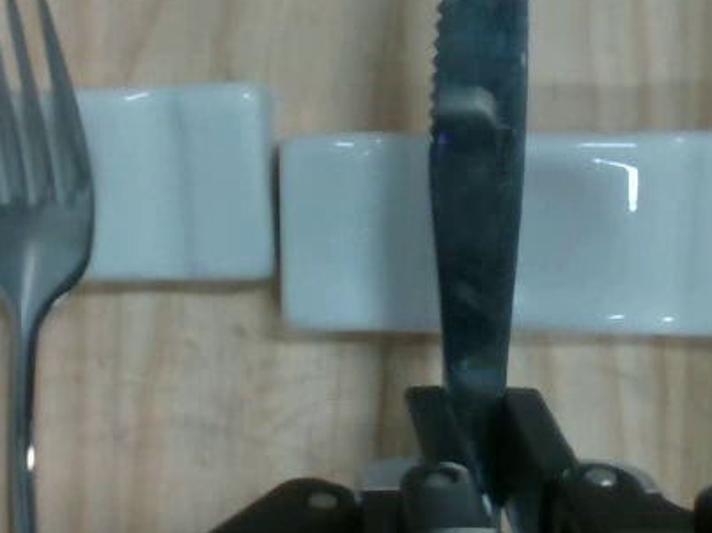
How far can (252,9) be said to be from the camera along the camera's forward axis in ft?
0.717

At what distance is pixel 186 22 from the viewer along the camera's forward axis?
8.62 inches

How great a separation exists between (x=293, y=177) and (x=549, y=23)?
6.2cm

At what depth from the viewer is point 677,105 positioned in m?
0.224

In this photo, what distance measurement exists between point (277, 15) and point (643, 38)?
0.075 meters

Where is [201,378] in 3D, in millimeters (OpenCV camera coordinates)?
(-33, 24, 229)

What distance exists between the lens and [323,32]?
0.719 ft

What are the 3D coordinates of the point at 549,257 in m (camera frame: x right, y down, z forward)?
(0.038, -0.002, 0.214)

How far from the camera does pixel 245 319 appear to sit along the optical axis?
0.743 feet

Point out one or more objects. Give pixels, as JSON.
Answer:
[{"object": "knife", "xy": [479, 185]}, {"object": "fork", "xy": [25, 241]}]

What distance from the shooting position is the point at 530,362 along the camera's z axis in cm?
22.8

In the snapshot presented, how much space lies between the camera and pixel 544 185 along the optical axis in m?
0.210

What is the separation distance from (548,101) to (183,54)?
76mm

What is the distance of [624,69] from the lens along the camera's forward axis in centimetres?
22.3

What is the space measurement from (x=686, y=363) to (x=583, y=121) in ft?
0.180
